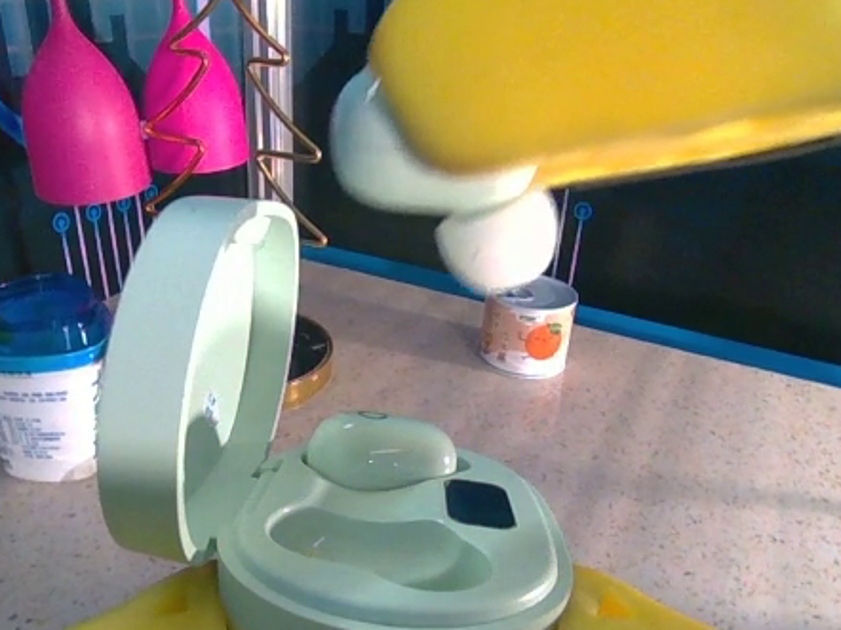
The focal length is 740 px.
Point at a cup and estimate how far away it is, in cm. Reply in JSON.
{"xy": [25, 339], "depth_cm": 41.6}
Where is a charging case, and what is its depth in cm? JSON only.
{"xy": [392, 613], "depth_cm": 6.6}
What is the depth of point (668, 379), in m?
0.614
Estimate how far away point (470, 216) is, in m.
0.092
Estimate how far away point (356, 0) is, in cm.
75.1
